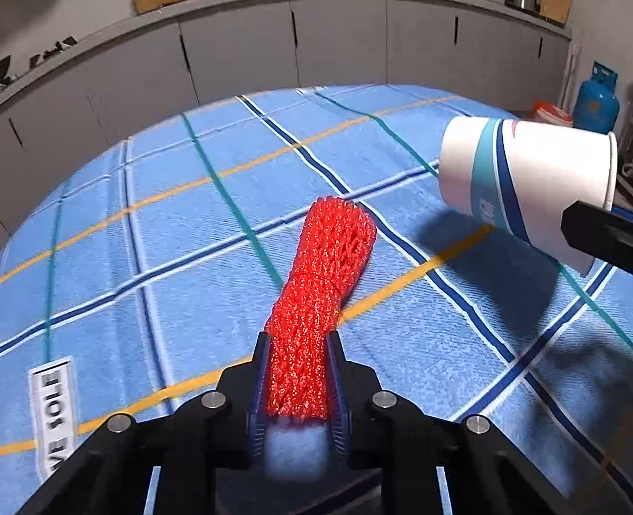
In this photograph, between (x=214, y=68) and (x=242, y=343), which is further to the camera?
(x=214, y=68)

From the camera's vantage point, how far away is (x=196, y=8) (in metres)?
0.793

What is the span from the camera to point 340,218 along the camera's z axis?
0.156m

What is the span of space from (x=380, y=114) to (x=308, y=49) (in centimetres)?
106.4

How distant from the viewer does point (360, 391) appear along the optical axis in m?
0.085

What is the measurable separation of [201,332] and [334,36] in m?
1.321

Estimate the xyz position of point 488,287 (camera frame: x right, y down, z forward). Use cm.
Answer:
(10.0, 1.6, 16.0)

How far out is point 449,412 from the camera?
0.393 feet

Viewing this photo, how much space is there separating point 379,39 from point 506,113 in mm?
1143

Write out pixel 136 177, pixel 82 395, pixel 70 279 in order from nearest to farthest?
pixel 82 395, pixel 70 279, pixel 136 177

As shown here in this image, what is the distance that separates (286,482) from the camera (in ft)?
0.340

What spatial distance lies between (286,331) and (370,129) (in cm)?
21.8

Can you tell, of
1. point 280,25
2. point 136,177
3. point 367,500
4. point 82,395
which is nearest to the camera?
point 367,500

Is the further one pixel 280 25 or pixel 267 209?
pixel 280 25

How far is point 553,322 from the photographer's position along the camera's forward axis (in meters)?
0.139

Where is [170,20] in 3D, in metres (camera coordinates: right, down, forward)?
(-0.511, -0.872, 0.798)

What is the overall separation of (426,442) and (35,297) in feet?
0.842

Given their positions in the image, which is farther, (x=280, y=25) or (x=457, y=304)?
(x=280, y=25)

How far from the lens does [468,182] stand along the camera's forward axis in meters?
0.132

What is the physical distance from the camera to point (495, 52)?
1.260 m

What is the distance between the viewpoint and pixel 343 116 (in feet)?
0.945

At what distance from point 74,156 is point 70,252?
1.257m

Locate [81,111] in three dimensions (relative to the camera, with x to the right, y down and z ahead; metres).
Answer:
(-0.932, -0.603, 0.888)
